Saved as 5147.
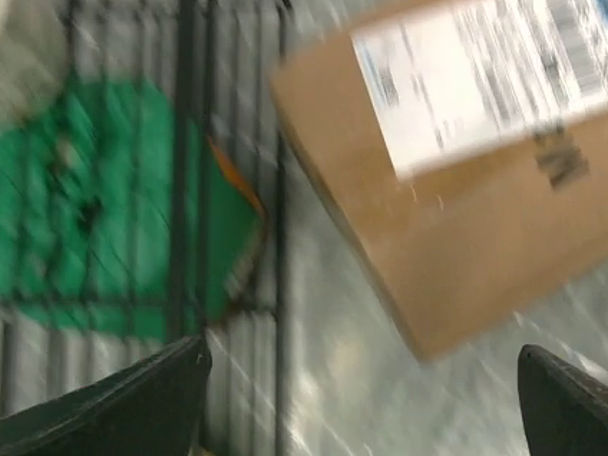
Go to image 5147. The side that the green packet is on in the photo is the left.
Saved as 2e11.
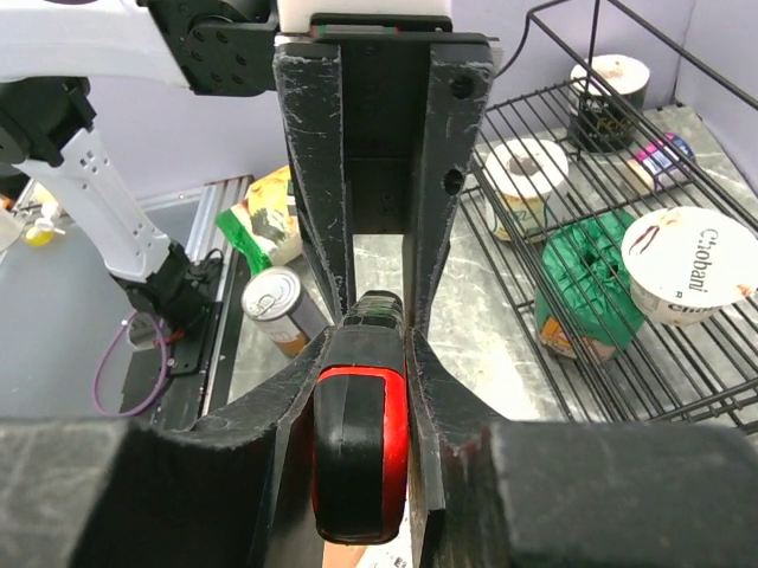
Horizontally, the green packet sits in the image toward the right.
